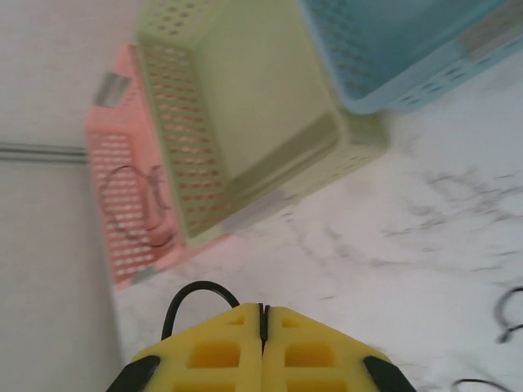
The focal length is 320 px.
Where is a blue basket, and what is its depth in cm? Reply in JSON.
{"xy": [395, 55], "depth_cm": 25.2}
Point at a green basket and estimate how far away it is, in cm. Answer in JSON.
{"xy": [255, 130], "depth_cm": 36.6}
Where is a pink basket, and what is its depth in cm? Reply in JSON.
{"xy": [145, 244], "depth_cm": 52.5}
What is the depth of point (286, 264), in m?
0.345
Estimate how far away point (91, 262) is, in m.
0.755
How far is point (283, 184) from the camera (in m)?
0.232
